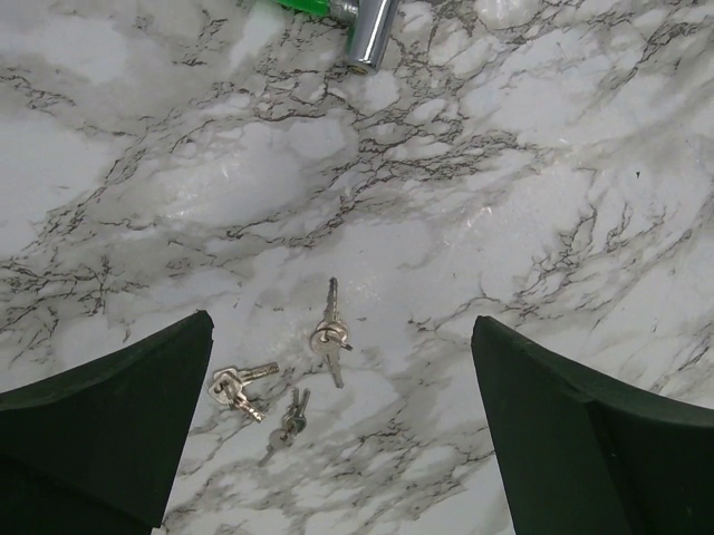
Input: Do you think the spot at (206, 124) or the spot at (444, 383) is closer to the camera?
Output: The spot at (206, 124), it seems.
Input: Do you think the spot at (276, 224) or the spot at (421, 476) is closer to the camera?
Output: The spot at (276, 224), it seems.
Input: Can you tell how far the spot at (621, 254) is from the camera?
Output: Depth: 30.9 cm.
